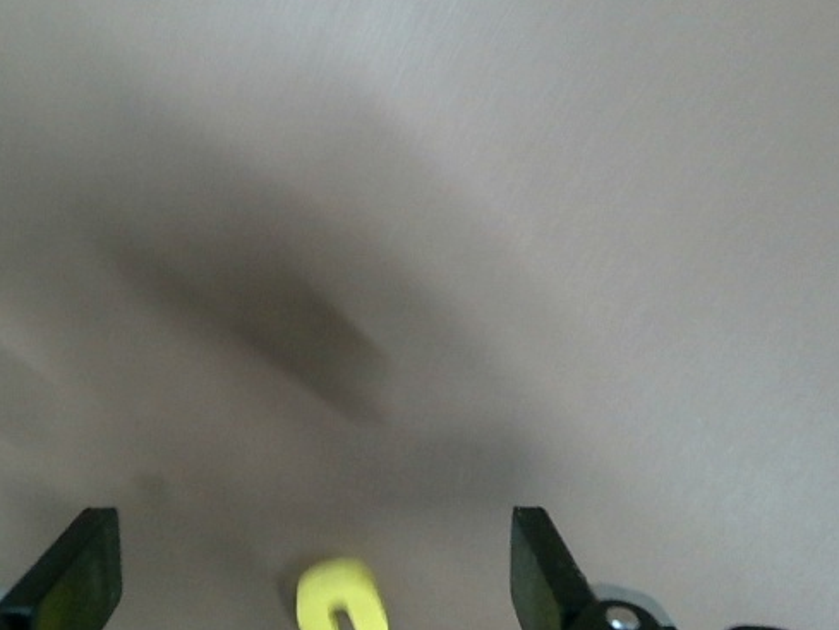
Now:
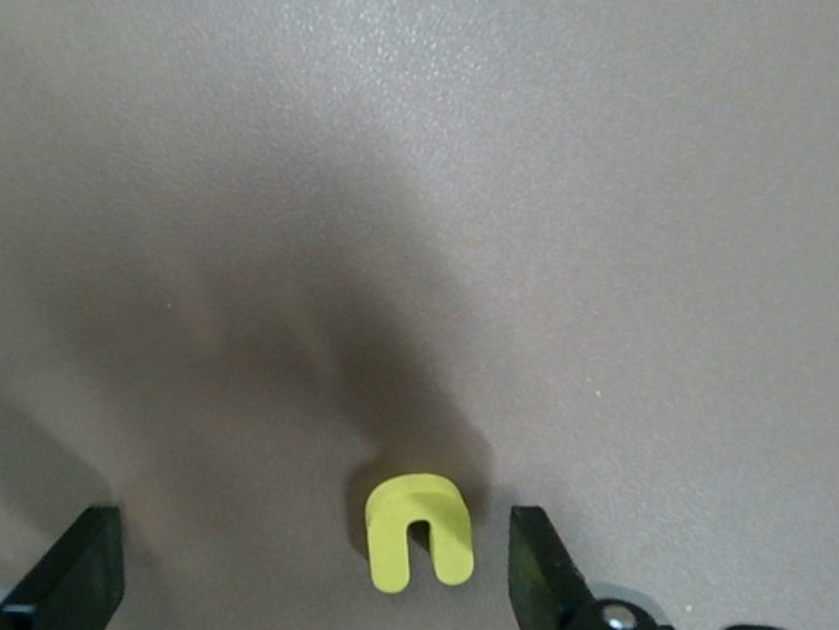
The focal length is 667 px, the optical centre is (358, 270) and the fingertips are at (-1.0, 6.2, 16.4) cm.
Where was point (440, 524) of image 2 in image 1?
[358, 606]
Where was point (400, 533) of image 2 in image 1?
[320, 613]
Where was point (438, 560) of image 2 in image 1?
out of view
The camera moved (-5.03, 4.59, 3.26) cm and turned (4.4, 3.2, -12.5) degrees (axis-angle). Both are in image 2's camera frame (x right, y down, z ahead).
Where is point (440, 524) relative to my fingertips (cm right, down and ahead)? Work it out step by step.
Same point in image 1: (358, 606)
Lens distortion: small
Corrected for the turn = (358, 606) rotated by (-4.4, -3.2, 12.5) degrees = (238, 662)
Shift in x = 238 - 440 = -202 px
Pixels from centre = 238 - 358 = -120 px
Depth = (focal length * move right - pixels from centre * move ahead) / shift = (667 * (-5.03) - (-120) * 3.26) / (-202) = (-3355.01 - (-391.2)) / (-202) = -2963.81 / (-202) = 14.7 cm
Right of the camera = (x - centre x) * depth / focal length = (440 - 358) * 14.7 / 667 = 1.8 cm
Down from the camera = (y - centre y) * depth / focal length = (524 - 270) * 14.7 / 667 = 5.6 cm
From the fingertips = (right, down, depth) - fingertips = (1.8, 5.6, 14.7) - (-1.0, 6.2, 16.4) = (2.8, -0.6, -1.7) cm
Is that point where the fingertips would close? maybe
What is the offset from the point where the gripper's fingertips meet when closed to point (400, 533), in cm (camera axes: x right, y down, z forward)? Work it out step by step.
Same point in image 1: (320, 613)
Lens distortion: small
Corrected for the turn = (320, 613) rotated by (-4.4, -3.2, 12.5) degrees = (197, 662)
Shift in x = 197 - 400 = -203 px
Pixels from centre = 197 - 358 = -161 px
Depth = (focal length * move right - pixels from centre * move ahead) / shift = (667 * (-5.03) - (-161) * 3.26) / (-203) = (-3355.01 - (-524.86)) / (-203) = -2830.15 / (-203) = 13.9 cm
Right of the camera = (x - centre x) * depth / focal length = (400 - 358) * 13.9 / 667 = 0.9 cm
Down from the camera = (y - centre y) * depth / focal length = (533 - 270) * 13.9 / 667 = 5.5 cm
From the fingertips = (right, down, depth) - fingertips = (0.9, 5.5, 13.9) - (-1.0, 6.2, 16.4) = (1.9, -0.7, -2.5) cm
Is that point where the fingertips would close? yes
